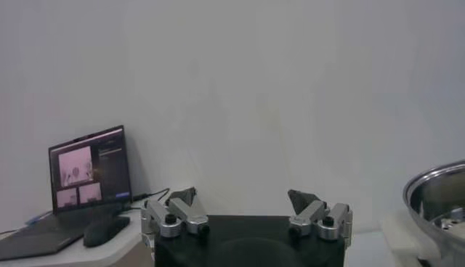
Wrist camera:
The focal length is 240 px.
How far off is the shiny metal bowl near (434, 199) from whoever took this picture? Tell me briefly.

About 36.6 centimetres.

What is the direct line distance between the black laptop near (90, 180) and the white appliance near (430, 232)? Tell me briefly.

Around 90.3 centimetres.

